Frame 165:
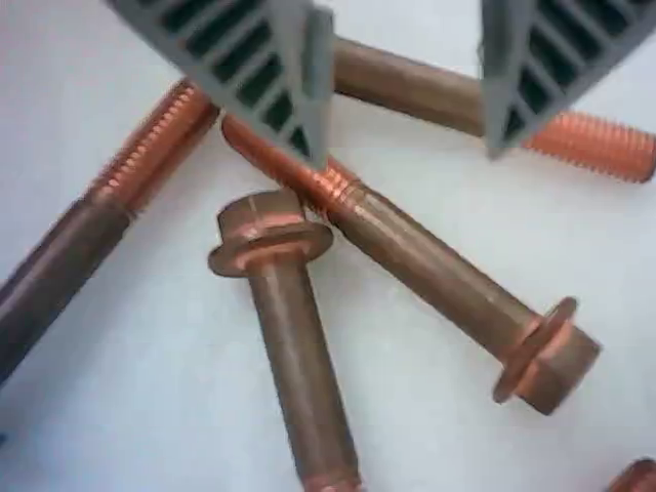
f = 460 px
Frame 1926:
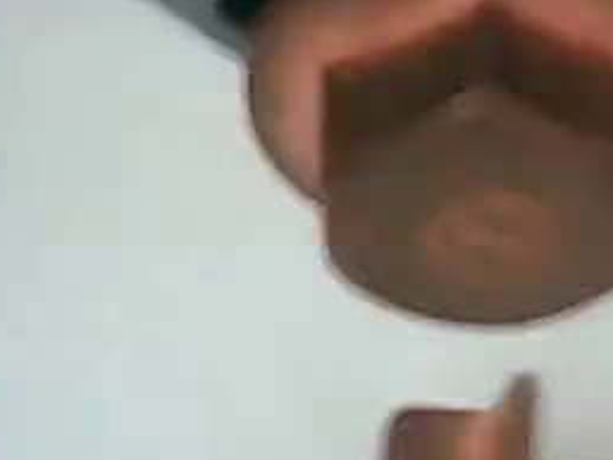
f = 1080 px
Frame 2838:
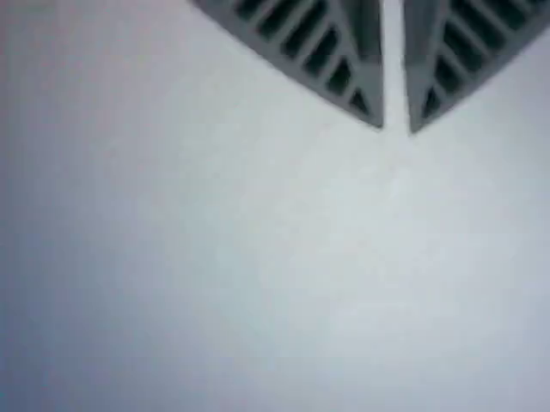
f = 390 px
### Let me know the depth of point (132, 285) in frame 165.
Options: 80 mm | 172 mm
172 mm

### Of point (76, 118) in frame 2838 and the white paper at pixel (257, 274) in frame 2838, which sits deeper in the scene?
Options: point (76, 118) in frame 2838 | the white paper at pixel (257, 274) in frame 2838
point (76, 118) in frame 2838

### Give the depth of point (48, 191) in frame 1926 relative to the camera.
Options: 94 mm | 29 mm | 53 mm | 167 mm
167 mm

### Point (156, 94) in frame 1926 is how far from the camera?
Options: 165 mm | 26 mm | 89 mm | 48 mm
165 mm

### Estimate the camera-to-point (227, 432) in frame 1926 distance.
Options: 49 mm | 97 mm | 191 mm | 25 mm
191 mm

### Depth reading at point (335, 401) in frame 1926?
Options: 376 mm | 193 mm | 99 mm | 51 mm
193 mm

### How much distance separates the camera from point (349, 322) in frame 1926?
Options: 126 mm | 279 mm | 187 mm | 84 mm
187 mm

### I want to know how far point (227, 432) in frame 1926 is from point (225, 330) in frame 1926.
21 mm.

